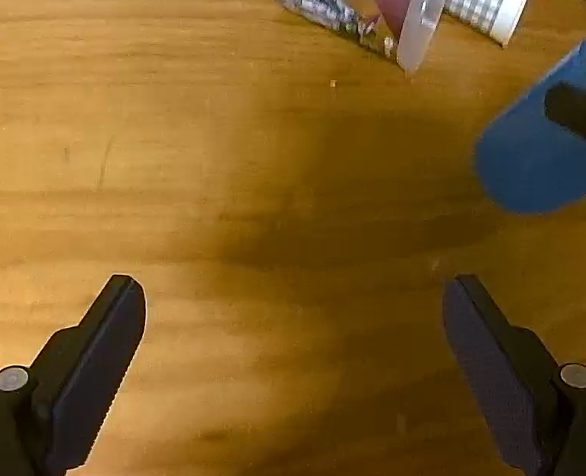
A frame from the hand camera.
How much distance separates the camera from the spot at (331, 14) (centimeters)? Answer in JSON.

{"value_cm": 28.8}

The spot at (365, 48) or the spot at (70, 395): which one is farther away from the camera? Answer in JSON.

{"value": "spot at (365, 48)"}

Roughly how far is the spot at (124, 422) from the spot at (224, 264) in the actual scene (centimeters)? Answer in JSON.

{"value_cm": 9.4}

what is distance of the spot at (124, 422) to the camera
(Unit: centimeters) Answer in JSON.

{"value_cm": 19.8}

